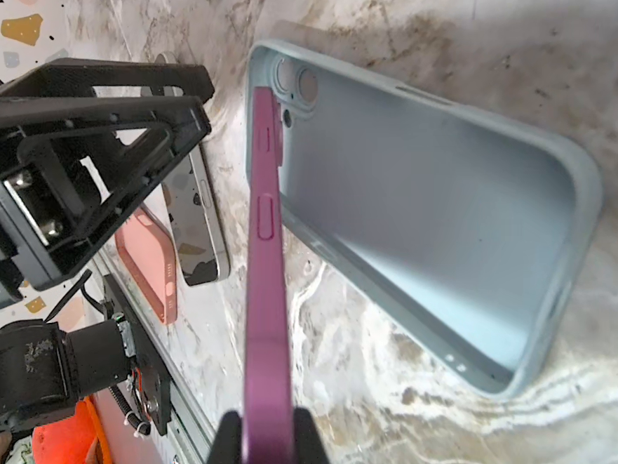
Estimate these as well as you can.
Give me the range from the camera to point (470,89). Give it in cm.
13.9 cm.
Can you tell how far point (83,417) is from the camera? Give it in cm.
79.9 cm.
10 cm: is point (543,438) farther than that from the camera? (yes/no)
Yes.
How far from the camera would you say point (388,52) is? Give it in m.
0.160 m.
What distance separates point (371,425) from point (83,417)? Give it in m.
0.741 m.
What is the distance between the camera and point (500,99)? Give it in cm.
13.3 cm.
